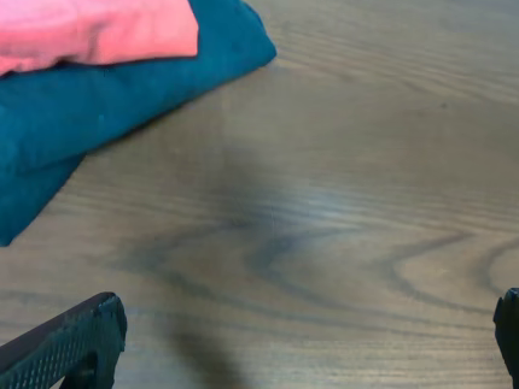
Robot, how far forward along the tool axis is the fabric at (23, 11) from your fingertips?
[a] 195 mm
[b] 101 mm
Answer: a
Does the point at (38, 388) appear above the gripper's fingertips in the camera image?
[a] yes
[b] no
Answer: b
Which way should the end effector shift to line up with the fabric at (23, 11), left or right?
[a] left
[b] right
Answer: a
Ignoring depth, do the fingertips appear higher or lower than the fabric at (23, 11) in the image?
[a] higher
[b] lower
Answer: b
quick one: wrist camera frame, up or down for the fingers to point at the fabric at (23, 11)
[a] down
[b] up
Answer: b
